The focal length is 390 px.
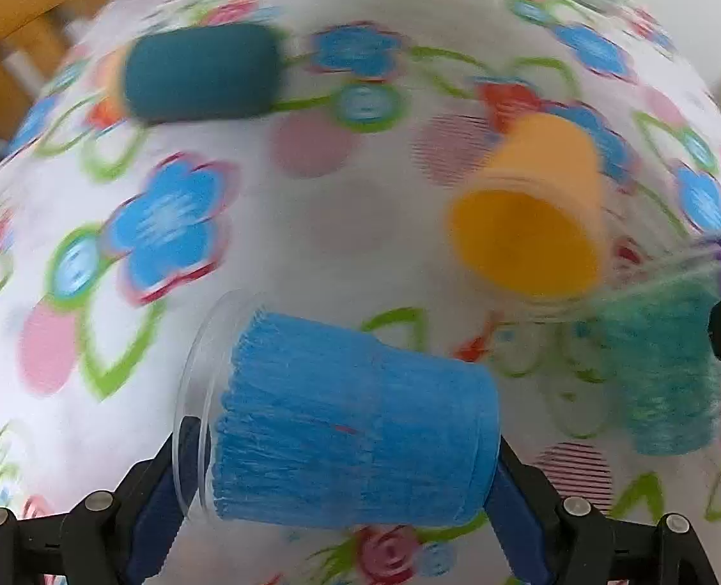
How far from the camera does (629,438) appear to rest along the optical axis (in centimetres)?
15.5

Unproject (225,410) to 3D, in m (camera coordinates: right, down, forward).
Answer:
(-0.028, 0.025, 0.076)

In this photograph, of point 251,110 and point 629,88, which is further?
point 629,88

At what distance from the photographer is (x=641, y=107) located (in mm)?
234

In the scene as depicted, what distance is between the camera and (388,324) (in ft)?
0.58

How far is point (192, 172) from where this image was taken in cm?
21.2

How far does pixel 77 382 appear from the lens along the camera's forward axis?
0.17 metres

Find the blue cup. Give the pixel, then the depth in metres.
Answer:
(350, 428), 0.082 metres

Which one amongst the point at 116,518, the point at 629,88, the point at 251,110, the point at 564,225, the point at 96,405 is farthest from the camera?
the point at 629,88

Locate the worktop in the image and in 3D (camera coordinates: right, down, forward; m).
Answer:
(331, 230), at (-0.014, -0.031, 0.195)

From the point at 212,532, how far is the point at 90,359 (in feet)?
0.37

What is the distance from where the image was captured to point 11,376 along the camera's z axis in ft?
0.55

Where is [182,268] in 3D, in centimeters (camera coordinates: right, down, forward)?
(-9.2, -1.3, 19.0)

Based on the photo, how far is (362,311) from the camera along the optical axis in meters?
0.18

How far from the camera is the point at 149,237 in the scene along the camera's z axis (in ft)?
0.65

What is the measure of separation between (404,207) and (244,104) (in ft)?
0.37

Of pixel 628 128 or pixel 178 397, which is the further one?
pixel 628 128

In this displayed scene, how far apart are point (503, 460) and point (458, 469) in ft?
0.04

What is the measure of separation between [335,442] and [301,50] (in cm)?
27.2
